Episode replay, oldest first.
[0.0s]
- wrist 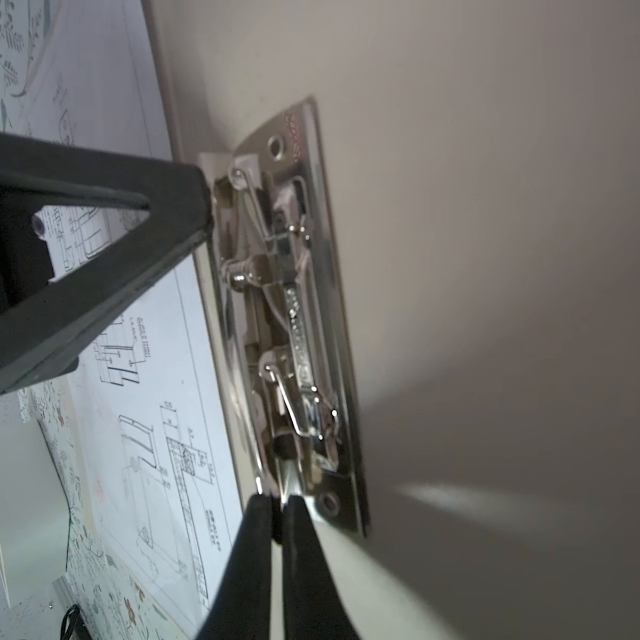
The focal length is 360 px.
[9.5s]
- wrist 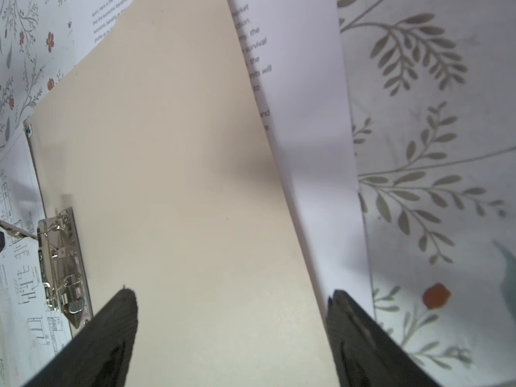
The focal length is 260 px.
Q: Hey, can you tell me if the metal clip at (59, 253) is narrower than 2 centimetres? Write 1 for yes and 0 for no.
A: 0
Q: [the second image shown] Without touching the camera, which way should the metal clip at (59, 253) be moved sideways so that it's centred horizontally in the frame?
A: right
